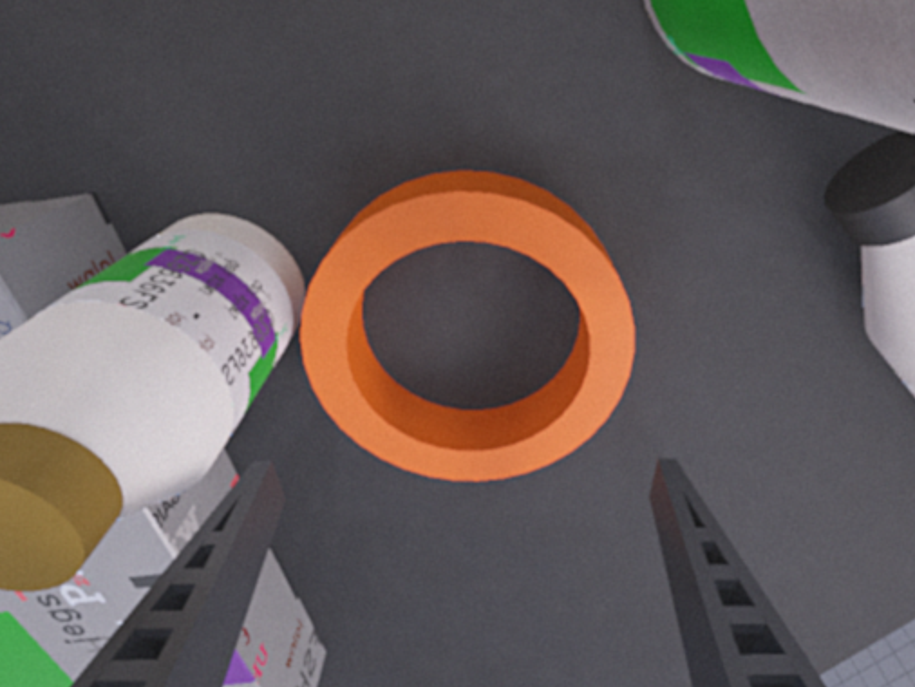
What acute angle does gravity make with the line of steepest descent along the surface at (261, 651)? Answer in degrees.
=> 0°
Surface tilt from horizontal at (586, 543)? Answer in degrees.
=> 0°
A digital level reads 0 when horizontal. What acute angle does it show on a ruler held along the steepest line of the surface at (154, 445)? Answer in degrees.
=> 61°
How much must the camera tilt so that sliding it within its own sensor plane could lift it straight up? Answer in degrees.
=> 60°
